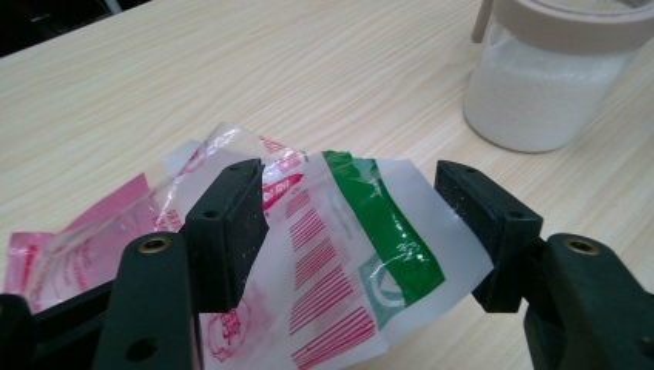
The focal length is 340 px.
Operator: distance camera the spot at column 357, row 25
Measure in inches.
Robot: 13.4 inches from the camera.
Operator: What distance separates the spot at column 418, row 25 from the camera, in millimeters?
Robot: Looks like 331 millimeters.
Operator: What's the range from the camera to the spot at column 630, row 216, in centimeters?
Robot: Maybe 19.2 centimeters.
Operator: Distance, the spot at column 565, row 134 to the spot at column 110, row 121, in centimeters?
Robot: Around 34.5 centimeters.
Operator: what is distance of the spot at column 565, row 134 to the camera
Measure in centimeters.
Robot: It's 21.1 centimeters away.
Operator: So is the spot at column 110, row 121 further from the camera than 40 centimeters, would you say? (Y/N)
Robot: N
